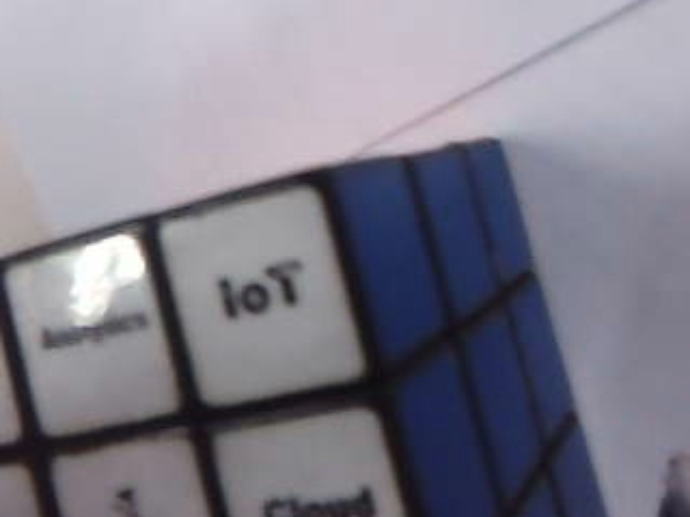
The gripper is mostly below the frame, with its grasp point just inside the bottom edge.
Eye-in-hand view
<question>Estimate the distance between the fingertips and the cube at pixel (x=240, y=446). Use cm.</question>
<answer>Roughly 1.3 centimeters.</answer>
